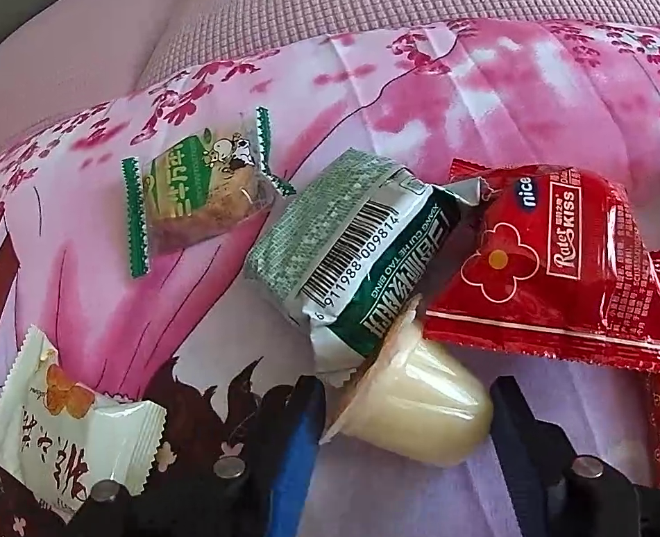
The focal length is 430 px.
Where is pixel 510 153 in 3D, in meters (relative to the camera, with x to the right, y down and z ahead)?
(0.074, -0.049, 0.163)

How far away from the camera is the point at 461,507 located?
106 millimetres

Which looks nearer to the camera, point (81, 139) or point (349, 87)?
point (349, 87)

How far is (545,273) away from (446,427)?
1.84 inches

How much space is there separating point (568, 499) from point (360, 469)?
0.226 ft

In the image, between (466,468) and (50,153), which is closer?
(466,468)

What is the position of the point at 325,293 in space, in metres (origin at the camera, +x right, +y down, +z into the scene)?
(-0.001, 0.007, 0.113)

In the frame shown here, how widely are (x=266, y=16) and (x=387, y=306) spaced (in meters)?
0.277

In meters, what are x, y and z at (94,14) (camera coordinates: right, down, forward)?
(-0.364, -0.365, 0.475)

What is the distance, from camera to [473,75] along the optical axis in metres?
0.192

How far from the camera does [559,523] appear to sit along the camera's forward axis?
0.060m

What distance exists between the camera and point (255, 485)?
0.075 m

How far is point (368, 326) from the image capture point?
4.59 inches

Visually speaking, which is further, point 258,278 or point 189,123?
point 189,123

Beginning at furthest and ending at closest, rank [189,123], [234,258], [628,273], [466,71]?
[189,123] → [466,71] → [234,258] → [628,273]

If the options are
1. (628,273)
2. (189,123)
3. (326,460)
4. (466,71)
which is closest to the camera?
(628,273)

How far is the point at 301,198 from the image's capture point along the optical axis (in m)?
0.147

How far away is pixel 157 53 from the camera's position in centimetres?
34.8

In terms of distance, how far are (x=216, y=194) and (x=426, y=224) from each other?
0.091 meters

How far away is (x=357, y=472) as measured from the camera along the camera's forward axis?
11.9cm

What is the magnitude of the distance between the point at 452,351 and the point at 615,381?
56mm

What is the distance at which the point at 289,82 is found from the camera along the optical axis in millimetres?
218
